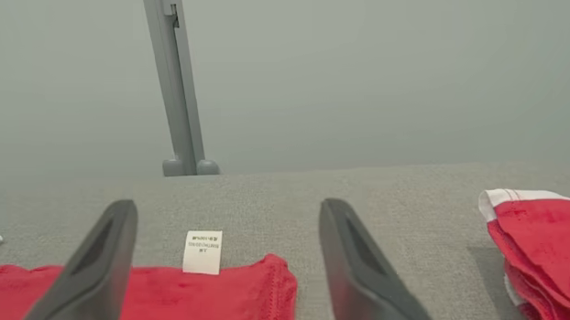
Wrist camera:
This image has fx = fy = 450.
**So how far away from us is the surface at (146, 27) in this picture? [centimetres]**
The depth is 70.3 centimetres.

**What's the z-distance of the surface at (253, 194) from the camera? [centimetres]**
Roughly 43.3 centimetres.

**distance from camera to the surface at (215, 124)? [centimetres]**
It's roughly 76.0 centimetres from the lens.

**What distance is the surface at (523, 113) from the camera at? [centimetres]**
It's 74.5 centimetres away.

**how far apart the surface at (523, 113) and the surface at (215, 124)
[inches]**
About 18.9 inches.

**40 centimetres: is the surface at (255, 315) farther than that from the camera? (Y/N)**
N

